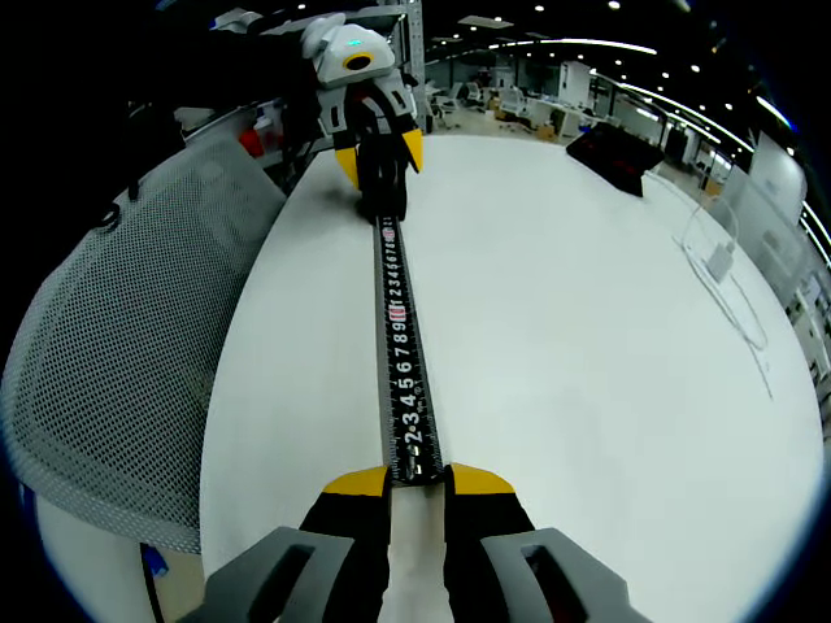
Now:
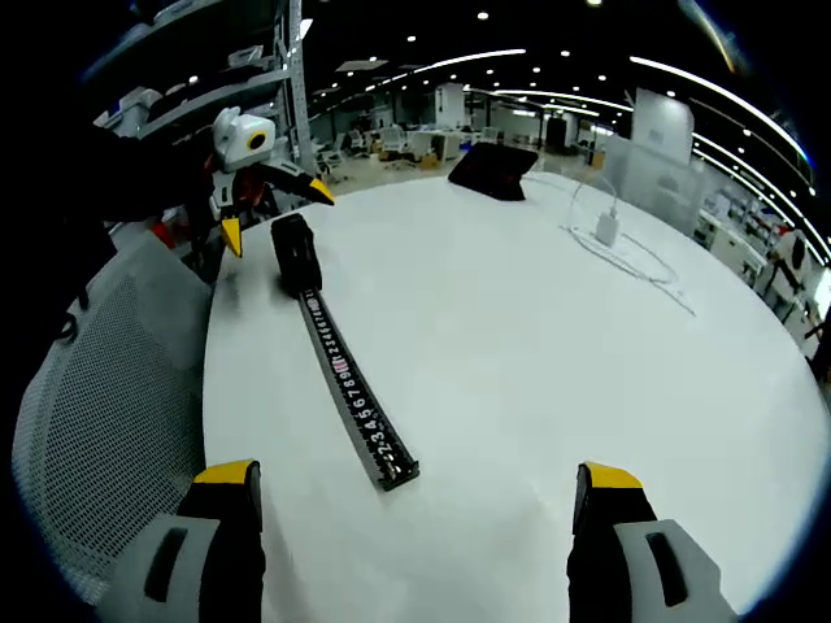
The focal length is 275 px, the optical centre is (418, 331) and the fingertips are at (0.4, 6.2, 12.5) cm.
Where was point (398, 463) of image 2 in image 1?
[423, 462]
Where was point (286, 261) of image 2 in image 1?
[367, 179]
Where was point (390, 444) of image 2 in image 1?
[422, 434]
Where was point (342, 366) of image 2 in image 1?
[399, 314]
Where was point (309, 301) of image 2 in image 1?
[385, 230]
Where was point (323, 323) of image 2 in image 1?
[394, 258]
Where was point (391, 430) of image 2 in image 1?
[430, 416]
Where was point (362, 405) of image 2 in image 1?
[407, 371]
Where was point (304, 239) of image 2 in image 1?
[394, 161]
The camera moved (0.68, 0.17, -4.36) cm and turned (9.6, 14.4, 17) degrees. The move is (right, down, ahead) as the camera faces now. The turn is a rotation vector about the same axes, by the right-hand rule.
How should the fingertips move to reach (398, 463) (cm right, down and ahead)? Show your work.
In image 1: (423, 462)
Lens distortion: small
With the camera's turn undone = (423, 462) rotated by (-9.6, -14.4, -17) degrees = (401, 528)
Parallax in y = 528 - 463 = 65 px
Pixels from centre = 528 - 331 = 197 px
Depth = (focal length · move down - pixels from centre · move ahead) / parallax = (275 · 0.17 - 197 · (-4.36)) / 65 = (46.75 - (-858.92)) / 65 = 905.67 / 65 = 13.9 cm
Right of the camera ≈ -1.1 cm
Down from the camera ≈ 7.3 cm
Offset = (right, down, depth) - fingertips = (-1.1, 7.3, 13.9) - (0.4, 6.2, 12.5) = (-1.5, 1.1, 1.4) cm
Would closing now pinch that exact spot? maybe
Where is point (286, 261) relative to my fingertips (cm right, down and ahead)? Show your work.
In image 1: (367, 179)
Lens distortion: too large to triangulate
Estimated depth ≈ 27.7 cm
Right of the camera ≈ -14.9 cm
Down from the camera ≈ -7.9 cm
Offset = (right, down, depth) - fingertips = (-14.9, -7.9, 27.7) - (0.4, 6.2, 12.5) = (-15.3, -14.1, 15.2) cm
Would closing now pinch that exact spot? no
